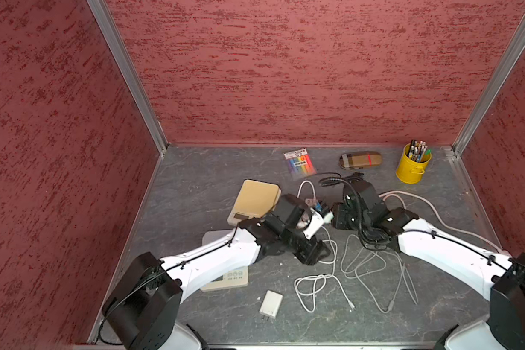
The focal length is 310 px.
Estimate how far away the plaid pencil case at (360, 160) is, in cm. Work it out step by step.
Real size ~ 17.5 cm
Edges: (338, 162), (383, 157)
Apparent size = sqrt((383 - 338)**2 + (162 - 157)**2) = 45 px
Depth = focal length * real size / apparent size = 310 * 17.5 / 45 = 120.6 cm
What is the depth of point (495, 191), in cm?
106.0
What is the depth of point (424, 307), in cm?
84.9
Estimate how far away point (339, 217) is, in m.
0.775
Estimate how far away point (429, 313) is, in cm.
83.9
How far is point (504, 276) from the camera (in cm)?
46.0
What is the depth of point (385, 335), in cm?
80.3
